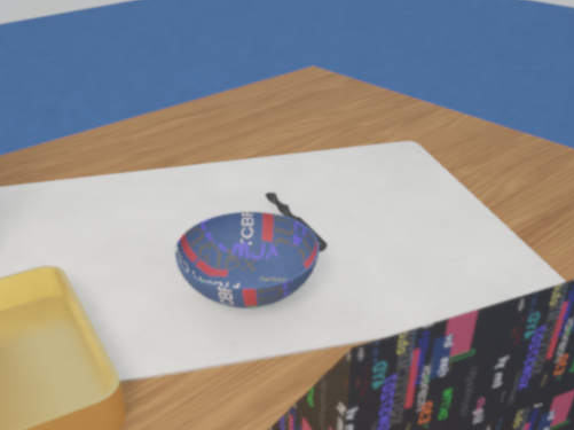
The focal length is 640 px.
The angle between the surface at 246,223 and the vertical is 18°.
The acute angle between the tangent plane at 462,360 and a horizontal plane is 90°.
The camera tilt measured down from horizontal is 29°.
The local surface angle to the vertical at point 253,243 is 43°.
